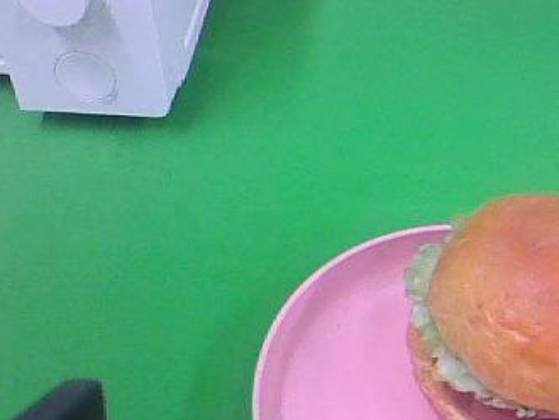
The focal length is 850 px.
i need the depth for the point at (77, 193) 19.8 inches
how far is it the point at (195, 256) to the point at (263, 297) 1.9 inches
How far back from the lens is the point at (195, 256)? 18.3 inches
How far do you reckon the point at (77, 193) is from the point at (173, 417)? 6.5 inches
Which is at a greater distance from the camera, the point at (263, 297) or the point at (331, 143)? the point at (331, 143)
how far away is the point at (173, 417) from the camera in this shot 15.6 inches
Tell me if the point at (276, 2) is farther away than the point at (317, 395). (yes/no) yes
